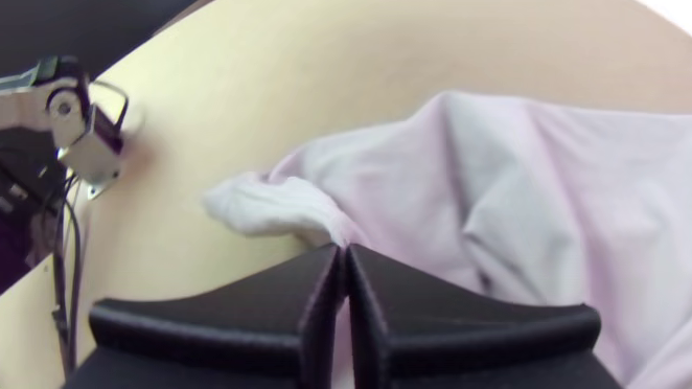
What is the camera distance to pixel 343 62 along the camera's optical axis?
1.123 feet

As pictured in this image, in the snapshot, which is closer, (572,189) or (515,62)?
(572,189)

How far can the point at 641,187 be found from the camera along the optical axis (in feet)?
0.653

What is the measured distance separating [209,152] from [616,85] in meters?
0.388

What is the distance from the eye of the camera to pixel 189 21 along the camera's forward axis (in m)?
0.508

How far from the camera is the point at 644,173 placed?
203mm

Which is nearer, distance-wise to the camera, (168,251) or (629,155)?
(629,155)

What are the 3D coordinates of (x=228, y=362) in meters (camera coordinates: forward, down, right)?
(0.039, 0.021, -0.014)

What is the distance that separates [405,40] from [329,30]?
9.4 cm

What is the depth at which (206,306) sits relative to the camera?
0.049 m

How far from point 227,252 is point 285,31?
0.925 ft

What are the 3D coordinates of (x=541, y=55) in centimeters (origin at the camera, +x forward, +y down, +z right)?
(28.7, -12.8, 18.8)

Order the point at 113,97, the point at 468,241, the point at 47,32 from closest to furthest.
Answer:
the point at 468,241 < the point at 113,97 < the point at 47,32

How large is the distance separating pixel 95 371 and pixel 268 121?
304 mm

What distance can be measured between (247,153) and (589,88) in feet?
1.024

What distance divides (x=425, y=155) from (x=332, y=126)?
0.385ft

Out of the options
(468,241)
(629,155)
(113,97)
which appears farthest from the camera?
(113,97)

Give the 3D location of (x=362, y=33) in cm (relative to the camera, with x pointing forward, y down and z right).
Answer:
(36.3, -17.4, 1.8)

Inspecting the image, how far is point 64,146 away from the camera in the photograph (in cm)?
29.8

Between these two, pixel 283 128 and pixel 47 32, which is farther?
pixel 47 32

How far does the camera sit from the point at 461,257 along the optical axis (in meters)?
0.185

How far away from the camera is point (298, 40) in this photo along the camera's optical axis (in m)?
0.386

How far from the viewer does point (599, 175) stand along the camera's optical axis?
215 mm
